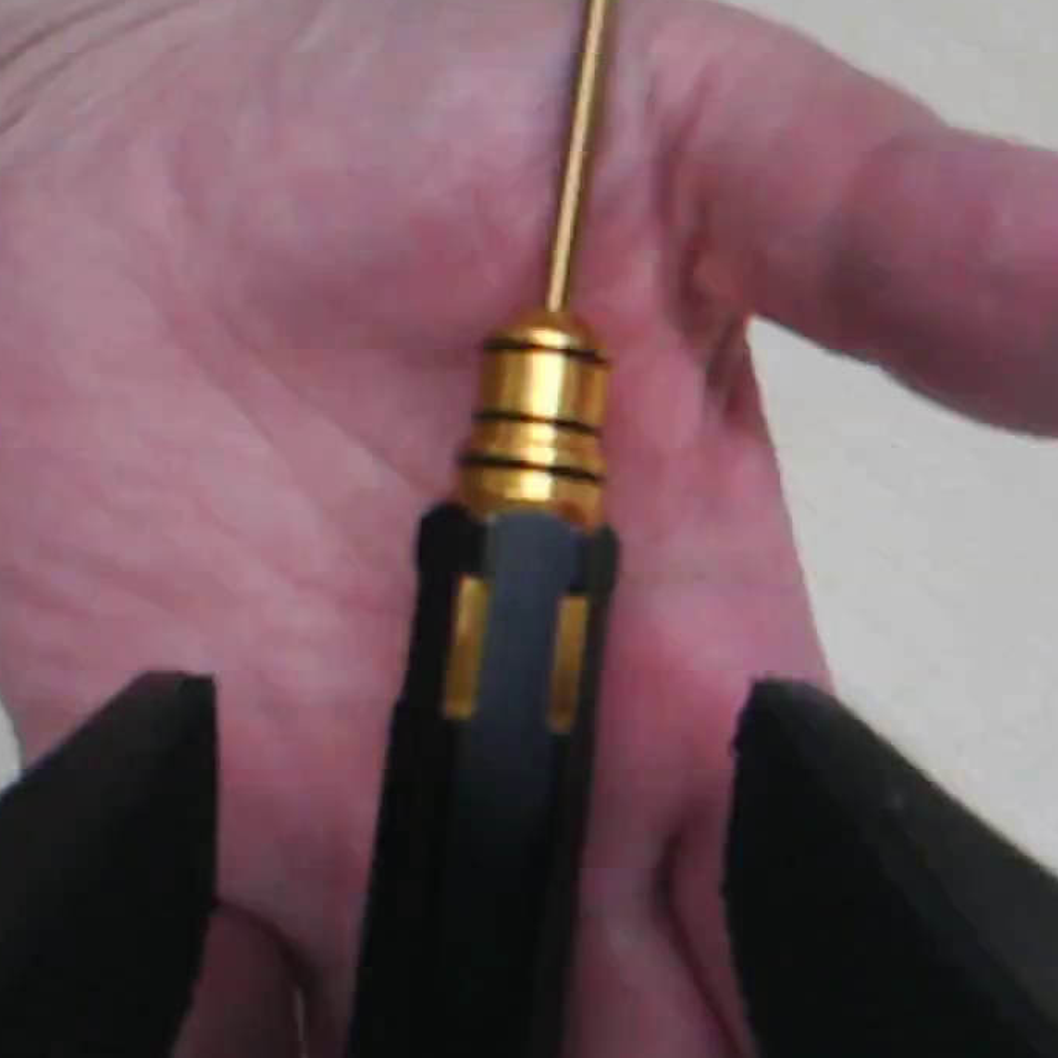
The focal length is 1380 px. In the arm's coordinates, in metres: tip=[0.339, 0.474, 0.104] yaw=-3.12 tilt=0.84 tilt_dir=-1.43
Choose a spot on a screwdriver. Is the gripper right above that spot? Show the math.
Screwdriver: pixel (524, 419)
Spot straight below the gripper: (473, 778)
Offset right in the image ~ 0.006 m
Offset up in the image ~ 0.026 m
Image right, in the arm's axes = (cos(yaw), sin(yaw)) = (cos(-3.12), sin(-3.12)) = (-1.000, -0.022)
Image up, in the arm's axes = (-sin(yaw), cos(yaw)) = (0.022, -1.000)
Move = offset right * image right + offset up * image up = 0.006 * (-1.000, -0.022) + 0.026 * (0.022, -1.000) = (-0.005, -0.026) m
New position = tip + move = (0.339, 0.474) + (-0.005, -0.026) = (0.334, 0.448) m
Distance to move = sqrt((-0.005)**2 + (-0.026)**2) = 0.026 m
Lined up (within 0.02 m)? 0.026 >= 0.02, so no
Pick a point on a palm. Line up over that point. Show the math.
Palm: pixel (201, 342)
Spot straight below the gripper: (473, 778)
Offset right in the image ~ -0.026 m
Offset up in the image ~ 0.040 m
Image right, in the arm's axes = (cos(yaw), sin(yaw)) = (cos(-3.12), sin(-3.12)) = (-1.000, -0.022)
Image up, in the arm's axes = (-sin(yaw), cos(yaw)) = (0.022, -1.000)
Move = offset right * image right + offset up * image up = -0.026 * (-1.000, -0.022) + 0.040 * (0.022, -1.000) = (0.027, -0.039) m
New position = tip + move = (0.339, 0.474) + (0.027, -0.039) = (0.366, 0.435) m
Distance to move = sqrt(0.027**2 + (-0.039)**2) = 0.047 m
Lined up already (within 0.02 m)? 0.047 >= 0.02, so no
